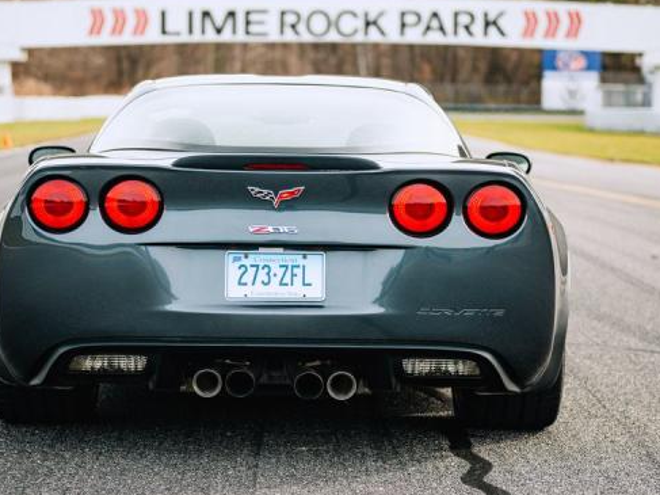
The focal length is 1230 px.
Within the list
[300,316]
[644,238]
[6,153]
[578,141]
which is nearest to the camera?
[300,316]

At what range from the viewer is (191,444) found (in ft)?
14.0

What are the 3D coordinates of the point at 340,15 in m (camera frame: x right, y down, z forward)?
(0.38, -8.25, 43.72)

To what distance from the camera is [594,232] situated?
1153 centimetres

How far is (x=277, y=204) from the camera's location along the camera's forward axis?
391 centimetres

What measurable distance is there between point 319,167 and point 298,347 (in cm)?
59

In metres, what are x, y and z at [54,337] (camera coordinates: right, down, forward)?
(-0.89, 0.29, 3.97)

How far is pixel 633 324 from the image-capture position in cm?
684

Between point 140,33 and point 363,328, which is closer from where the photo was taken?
point 363,328

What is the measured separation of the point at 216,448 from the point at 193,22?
40.6 meters

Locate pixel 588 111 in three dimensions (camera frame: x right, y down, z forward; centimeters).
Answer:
(1039, -545, 4989)

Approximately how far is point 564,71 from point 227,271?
71.7 m

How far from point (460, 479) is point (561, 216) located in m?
9.64

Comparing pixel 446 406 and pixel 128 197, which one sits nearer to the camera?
pixel 128 197

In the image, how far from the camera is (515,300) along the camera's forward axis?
4.04 metres

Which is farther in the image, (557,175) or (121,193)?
(557,175)

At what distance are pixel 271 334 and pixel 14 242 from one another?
93cm

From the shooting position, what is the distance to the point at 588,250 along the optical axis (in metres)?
10.2

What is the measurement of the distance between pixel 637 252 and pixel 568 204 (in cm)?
457

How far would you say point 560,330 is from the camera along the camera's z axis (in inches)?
165

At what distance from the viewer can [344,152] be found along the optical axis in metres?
4.40

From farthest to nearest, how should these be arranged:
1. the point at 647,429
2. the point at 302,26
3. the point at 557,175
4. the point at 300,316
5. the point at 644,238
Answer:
the point at 302,26, the point at 557,175, the point at 644,238, the point at 647,429, the point at 300,316

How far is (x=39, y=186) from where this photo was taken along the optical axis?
4.05 meters
